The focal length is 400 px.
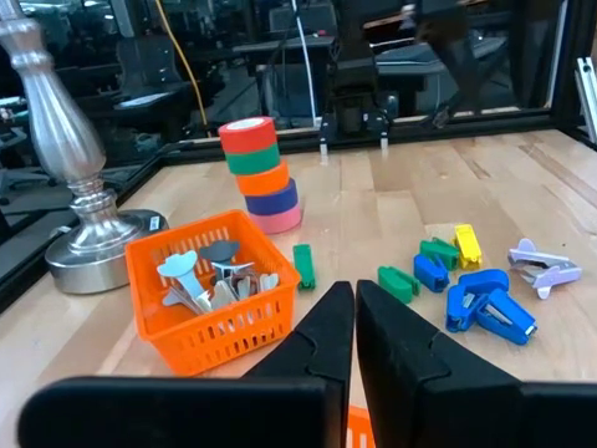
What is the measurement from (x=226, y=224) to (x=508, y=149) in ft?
1.497

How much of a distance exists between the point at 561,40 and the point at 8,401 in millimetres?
816

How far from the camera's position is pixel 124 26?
301.9 centimetres

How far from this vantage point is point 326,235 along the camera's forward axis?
44.4 cm

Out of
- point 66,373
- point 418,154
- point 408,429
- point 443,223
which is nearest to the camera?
point 408,429

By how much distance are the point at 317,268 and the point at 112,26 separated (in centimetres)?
337.7

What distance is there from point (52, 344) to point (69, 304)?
0.192 ft

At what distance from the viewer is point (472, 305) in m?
0.290

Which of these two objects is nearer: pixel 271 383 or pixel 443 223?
pixel 271 383

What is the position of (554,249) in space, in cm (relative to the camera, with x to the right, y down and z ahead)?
(23.8, 2.4, 36.3)

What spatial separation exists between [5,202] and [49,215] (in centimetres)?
75.3

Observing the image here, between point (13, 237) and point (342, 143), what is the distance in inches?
111.72

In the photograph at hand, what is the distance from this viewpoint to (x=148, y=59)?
272.2 centimetres

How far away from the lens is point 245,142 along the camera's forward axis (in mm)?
406

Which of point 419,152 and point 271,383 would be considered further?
point 419,152

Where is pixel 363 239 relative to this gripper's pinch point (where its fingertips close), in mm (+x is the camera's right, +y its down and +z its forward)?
(56, -4, 319)

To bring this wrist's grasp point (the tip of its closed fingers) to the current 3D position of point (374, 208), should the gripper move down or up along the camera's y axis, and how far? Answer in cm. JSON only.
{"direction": "up", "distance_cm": 3.9}

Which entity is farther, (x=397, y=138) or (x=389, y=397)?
(x=397, y=138)

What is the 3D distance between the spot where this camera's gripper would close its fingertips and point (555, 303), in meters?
0.270

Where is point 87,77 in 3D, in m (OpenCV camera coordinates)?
(-1.459, -1.014, 2.840)

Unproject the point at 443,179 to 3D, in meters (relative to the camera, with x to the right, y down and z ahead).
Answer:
(0.196, -0.059, 0.536)

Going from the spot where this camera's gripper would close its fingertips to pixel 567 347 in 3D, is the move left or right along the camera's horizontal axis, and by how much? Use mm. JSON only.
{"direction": "right", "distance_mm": 168}

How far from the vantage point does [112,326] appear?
35.4 centimetres

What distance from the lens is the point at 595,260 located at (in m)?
0.339

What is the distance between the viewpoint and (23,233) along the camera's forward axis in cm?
277.8

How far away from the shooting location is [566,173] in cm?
50.2

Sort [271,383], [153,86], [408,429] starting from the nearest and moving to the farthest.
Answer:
[271,383] < [408,429] < [153,86]
